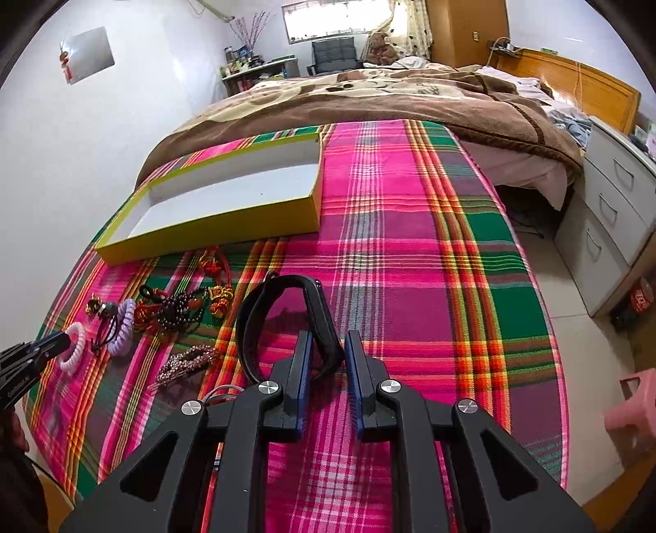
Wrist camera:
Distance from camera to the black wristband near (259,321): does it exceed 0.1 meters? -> Yes
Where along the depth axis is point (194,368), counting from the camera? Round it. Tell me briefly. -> Point (194,368) lies at roughly 0.13 meters from the camera.
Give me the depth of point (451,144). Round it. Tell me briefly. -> The range from the camera to point (451,144) is 0.27 meters.
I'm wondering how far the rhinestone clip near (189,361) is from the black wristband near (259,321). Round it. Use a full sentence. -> The actual distance between the black wristband near (259,321) and the rhinestone clip near (189,361) is close to 0.05 meters.
